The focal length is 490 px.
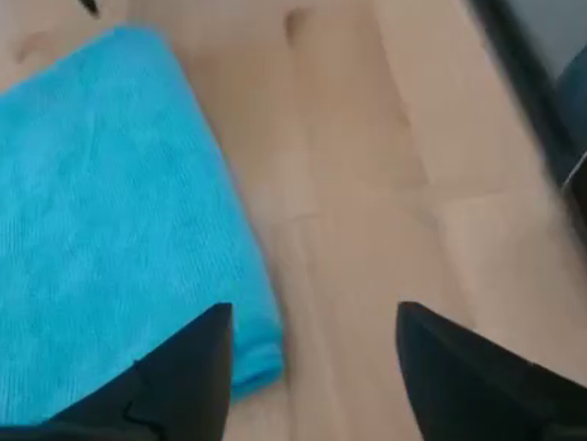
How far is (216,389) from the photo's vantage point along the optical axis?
0.275ft

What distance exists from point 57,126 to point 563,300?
25.3cm

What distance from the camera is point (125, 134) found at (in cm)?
24.7

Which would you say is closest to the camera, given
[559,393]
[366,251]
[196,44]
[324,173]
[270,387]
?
[559,393]

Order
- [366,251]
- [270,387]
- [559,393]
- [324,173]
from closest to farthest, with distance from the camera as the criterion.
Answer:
[559,393] < [270,387] < [366,251] < [324,173]

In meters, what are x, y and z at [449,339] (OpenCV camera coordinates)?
(0.027, 0.021, 0.085)

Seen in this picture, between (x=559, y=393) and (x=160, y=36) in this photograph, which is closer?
(x=559, y=393)

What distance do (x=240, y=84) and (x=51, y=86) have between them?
114 millimetres

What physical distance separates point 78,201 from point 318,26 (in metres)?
0.156

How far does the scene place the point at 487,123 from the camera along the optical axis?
216 millimetres

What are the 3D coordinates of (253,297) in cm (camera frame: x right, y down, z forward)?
(-1.6, 3.0, 18.5)

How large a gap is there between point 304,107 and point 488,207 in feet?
0.324

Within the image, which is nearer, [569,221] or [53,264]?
[569,221]

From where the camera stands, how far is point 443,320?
0.095 metres

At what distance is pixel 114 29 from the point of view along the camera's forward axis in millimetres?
288

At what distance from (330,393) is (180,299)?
0.070m

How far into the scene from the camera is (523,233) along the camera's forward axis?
188mm

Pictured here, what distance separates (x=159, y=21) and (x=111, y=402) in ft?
0.936

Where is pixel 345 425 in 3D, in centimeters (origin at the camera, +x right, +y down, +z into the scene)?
(1.8, 7.0, 16.4)

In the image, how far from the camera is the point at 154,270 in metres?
0.203

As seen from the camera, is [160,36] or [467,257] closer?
[467,257]

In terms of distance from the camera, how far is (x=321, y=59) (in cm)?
25.5

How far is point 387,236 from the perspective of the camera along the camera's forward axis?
0.197 metres
